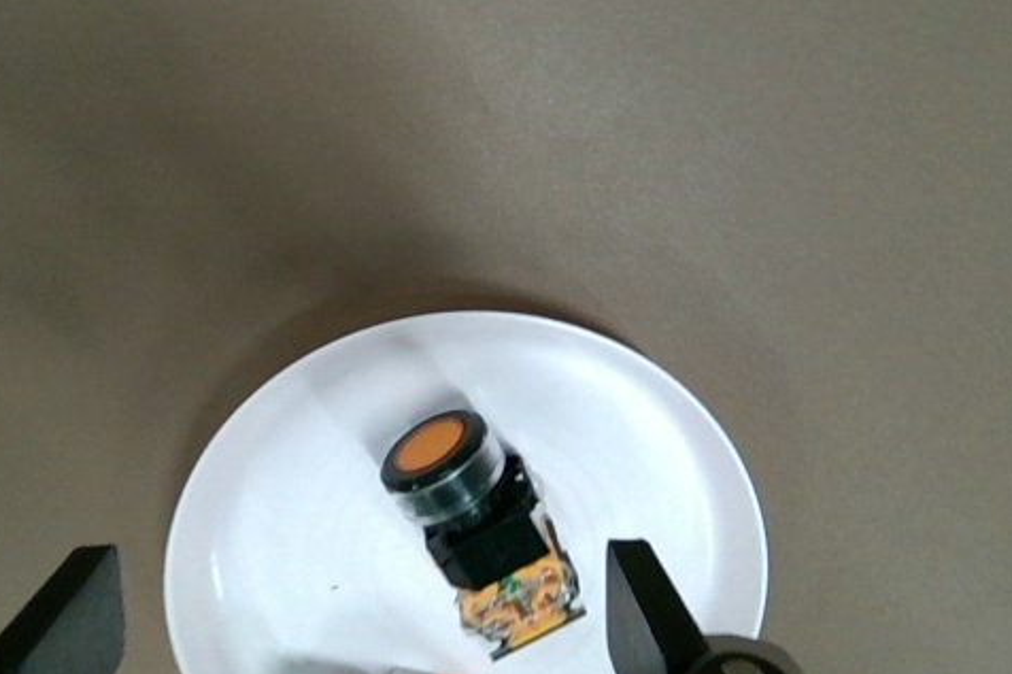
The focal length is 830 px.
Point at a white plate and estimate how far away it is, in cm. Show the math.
Pixel: (300, 577)
Opposite edges: (169, 537), (764, 537)
Apparent span = 764 - 169 = 595 px
Real span ≈ 18.2 cm
Depth = focal length · real span / apparent span = 830 · 18.2 / 595 = 25.4 cm
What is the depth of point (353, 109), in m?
0.236
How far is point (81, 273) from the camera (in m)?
0.244
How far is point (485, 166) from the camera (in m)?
0.241
